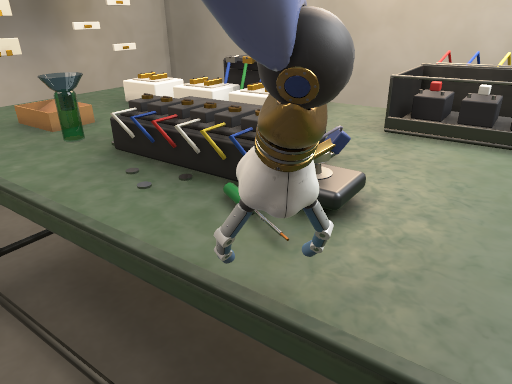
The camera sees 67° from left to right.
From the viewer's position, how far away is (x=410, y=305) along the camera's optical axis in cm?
46.1

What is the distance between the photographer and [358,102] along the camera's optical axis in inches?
114.74

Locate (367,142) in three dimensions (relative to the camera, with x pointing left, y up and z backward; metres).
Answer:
(-0.307, 0.136, -1.062)

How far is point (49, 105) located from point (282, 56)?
1366 mm

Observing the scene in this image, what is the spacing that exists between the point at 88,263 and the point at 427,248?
5.735 feet

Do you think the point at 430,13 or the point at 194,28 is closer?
the point at 430,13

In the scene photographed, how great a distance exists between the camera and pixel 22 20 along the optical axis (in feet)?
9.02

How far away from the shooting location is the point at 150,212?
695mm

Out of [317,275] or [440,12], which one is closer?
[317,275]

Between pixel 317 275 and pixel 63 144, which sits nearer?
pixel 317 275

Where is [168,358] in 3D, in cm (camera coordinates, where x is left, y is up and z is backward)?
(31.1, -59.1, -136.9)

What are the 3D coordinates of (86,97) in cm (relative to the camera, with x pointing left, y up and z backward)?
(77.4, 43.2, -176.1)

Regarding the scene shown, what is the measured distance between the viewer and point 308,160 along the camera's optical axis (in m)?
0.36

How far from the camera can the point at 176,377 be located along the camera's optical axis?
129.6 cm

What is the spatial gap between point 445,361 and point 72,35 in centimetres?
344.1

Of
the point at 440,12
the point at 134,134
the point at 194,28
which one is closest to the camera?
the point at 134,134

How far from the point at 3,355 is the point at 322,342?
146.4 cm

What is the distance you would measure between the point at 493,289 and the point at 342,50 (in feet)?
1.28

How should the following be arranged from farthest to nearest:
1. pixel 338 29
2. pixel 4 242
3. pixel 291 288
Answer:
pixel 4 242
pixel 291 288
pixel 338 29

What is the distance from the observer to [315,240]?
0.46 metres

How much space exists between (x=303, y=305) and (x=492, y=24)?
252.2 cm

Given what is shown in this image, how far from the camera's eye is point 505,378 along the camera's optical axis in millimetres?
367

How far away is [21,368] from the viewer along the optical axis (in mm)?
1340
